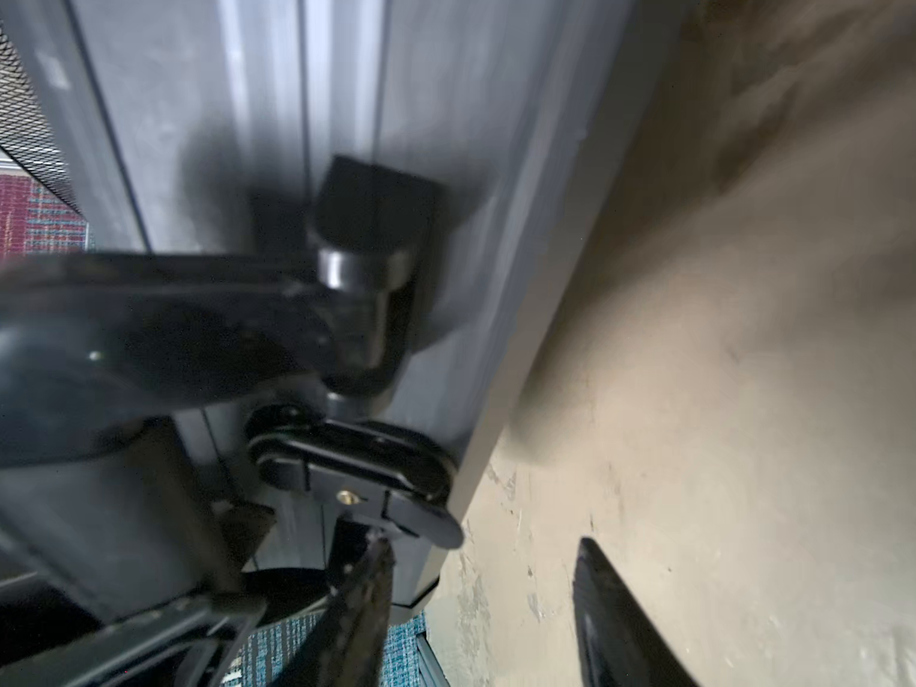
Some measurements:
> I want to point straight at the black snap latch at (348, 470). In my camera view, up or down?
up
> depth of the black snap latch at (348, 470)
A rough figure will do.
10 cm
